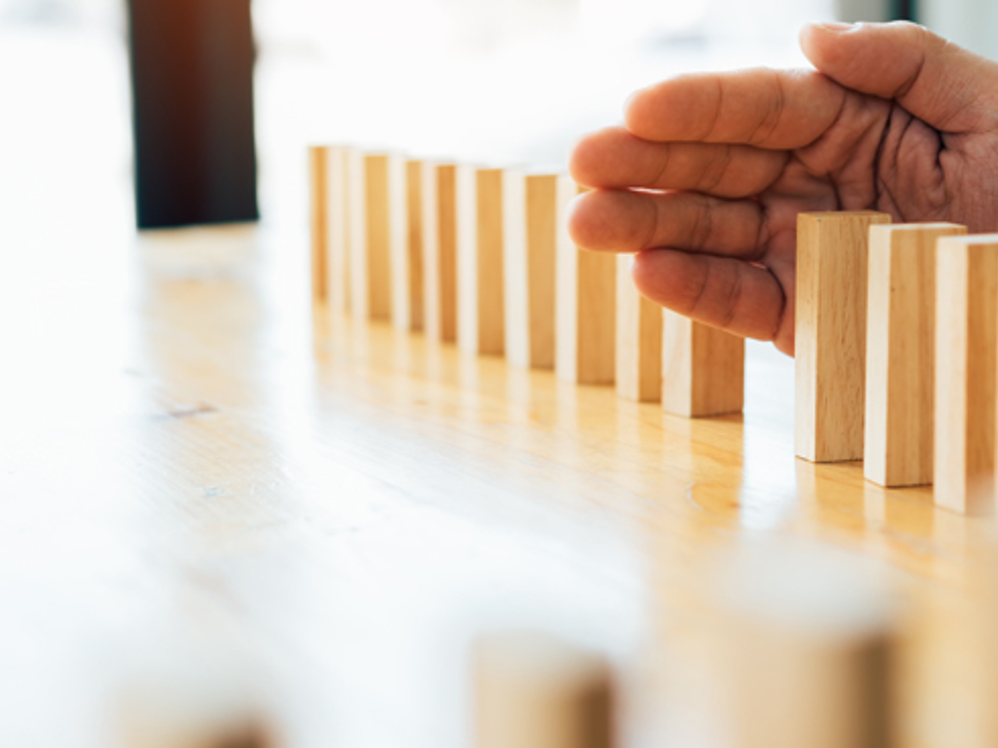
Q1. So how far away from us is the wooden block at [968, 366] in this picture? No need to be exact.
A1. 59 cm

Q2. longest dimension the wooden block at [968, 366]
No need to be exact.
A2. 7 cm

